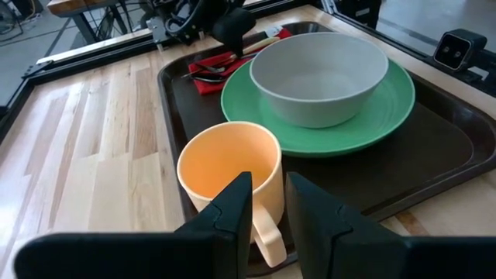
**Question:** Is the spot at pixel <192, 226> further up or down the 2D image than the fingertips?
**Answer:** down

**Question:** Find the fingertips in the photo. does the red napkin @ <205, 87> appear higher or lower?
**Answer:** higher

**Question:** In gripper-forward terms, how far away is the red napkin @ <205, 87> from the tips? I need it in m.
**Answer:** 0.360 m

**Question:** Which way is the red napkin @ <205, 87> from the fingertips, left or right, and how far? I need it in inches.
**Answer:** 3.6 in to the left

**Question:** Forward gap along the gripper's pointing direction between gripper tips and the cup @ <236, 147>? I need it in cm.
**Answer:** 13.6 cm

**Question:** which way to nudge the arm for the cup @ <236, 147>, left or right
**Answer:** left

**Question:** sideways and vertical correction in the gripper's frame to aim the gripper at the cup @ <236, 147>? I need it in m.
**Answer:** 0.024 m to the left and 0.035 m down

